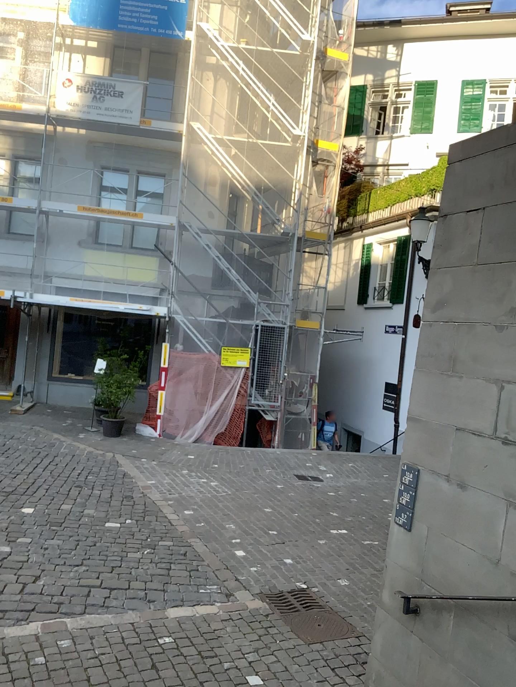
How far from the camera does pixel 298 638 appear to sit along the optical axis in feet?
14.3

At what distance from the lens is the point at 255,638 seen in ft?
14.1

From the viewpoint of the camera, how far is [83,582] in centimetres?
490

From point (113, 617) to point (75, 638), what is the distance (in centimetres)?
38

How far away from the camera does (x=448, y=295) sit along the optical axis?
3.19 m

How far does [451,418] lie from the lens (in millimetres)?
3045

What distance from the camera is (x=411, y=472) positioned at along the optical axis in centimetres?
331

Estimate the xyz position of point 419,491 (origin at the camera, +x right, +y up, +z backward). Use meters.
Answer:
(0.91, -0.87, -3.22)

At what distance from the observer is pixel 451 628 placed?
2.87 m

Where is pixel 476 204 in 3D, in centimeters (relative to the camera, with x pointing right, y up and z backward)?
(117, 70, -306)

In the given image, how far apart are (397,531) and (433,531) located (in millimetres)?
332

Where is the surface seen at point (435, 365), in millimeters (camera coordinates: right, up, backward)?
(997, -162, -3213)

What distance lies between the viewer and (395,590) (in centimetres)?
332

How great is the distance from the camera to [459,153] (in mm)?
3184
